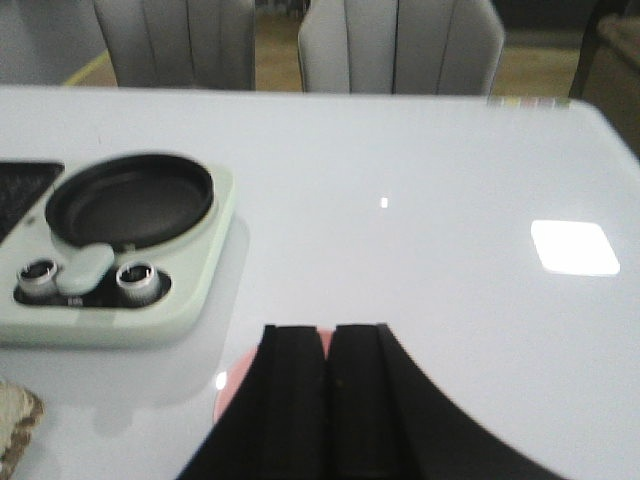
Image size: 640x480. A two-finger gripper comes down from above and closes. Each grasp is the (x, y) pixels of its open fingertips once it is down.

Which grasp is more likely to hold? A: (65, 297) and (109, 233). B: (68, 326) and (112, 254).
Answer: B

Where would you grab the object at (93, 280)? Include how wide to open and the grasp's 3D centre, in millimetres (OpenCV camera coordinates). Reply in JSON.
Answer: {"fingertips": [[54, 281], [144, 278]], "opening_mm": 77, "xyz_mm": [-190, 45, 433]}

